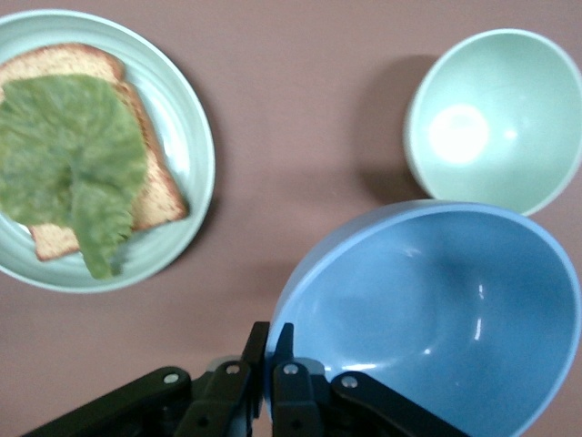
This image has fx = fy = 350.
How far off is the spot at pixel (x=243, y=209) from whoever took this picture?
=> about 29.6 centimeters
At what distance from the camera does the mint bowl at (x=496, y=118) appear?
=> about 29.2 centimeters
Quick one: depth of the spot at pixel (x=413, y=367)?
=> about 18.7 centimeters
Compare the spot at pixel (x=25, y=308) with the spot at pixel (x=447, y=361): which one is closer to the camera?
=> the spot at pixel (x=447, y=361)
If I'm looking through this camera, how far away is the spot at pixel (x=188, y=304)?
=> about 30.4 centimeters
